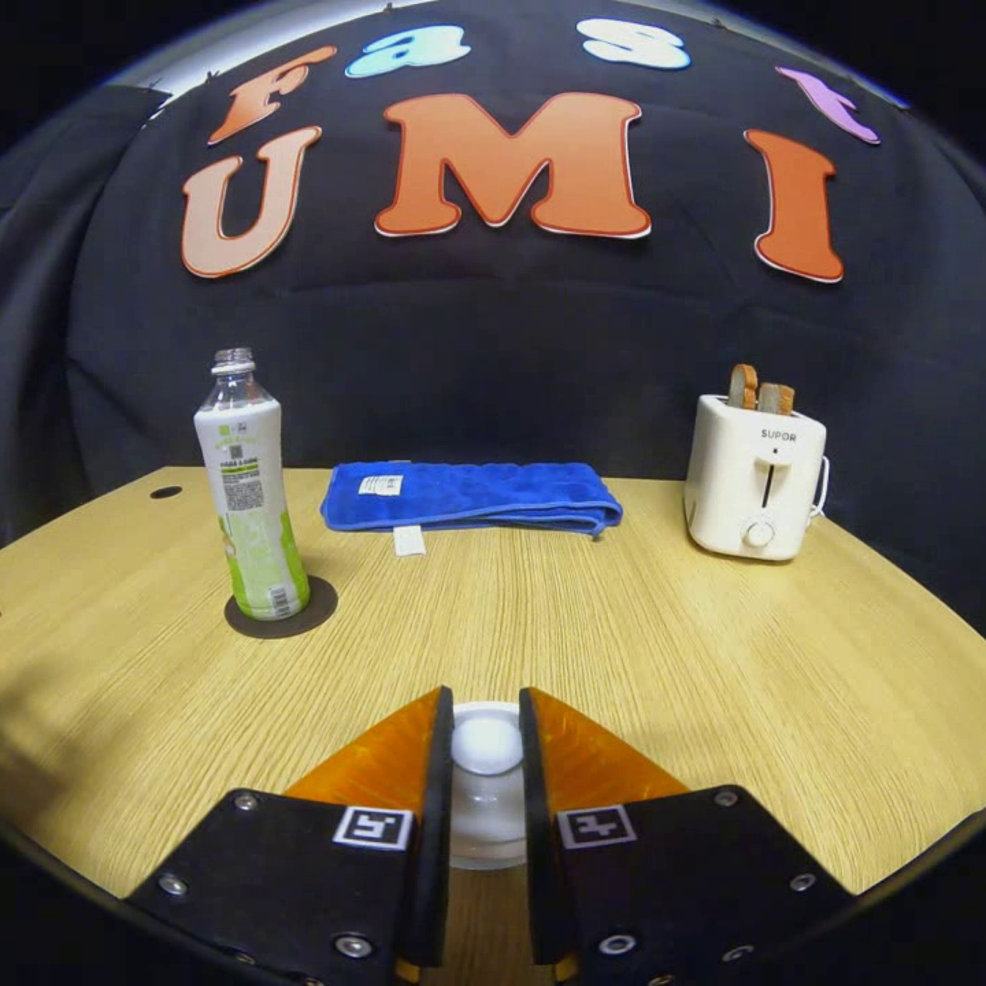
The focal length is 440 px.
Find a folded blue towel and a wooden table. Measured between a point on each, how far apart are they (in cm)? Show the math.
Folded blue towel: at (470, 496), depth ≈ 50.1 cm
Wooden table: at (694, 644), depth ≈ 26.8 cm
Gap in the image plane ≈ 20.4 cm
Depth gap = 50.1 - 26.8 = 23.3 cm
Distance = √(gap in the image plane² + depth gap²) = √(20.4² + 23.3²) = 31.0 cm
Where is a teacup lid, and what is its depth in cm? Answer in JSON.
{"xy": [486, 740], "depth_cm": 11.8}
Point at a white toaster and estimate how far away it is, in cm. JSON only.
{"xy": [752, 477], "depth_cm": 36.1}
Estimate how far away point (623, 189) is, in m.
0.42
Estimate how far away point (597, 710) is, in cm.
21.5
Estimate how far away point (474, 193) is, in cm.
44.1
